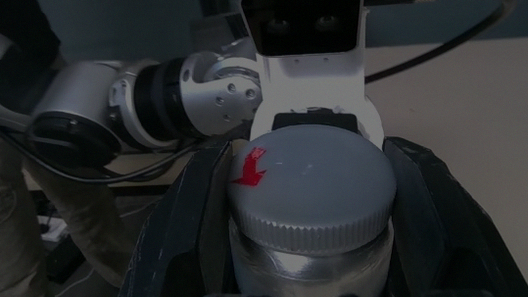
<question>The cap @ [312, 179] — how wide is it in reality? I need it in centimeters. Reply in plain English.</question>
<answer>The cap @ [312, 179]: about 4.9 centimetres.</answer>
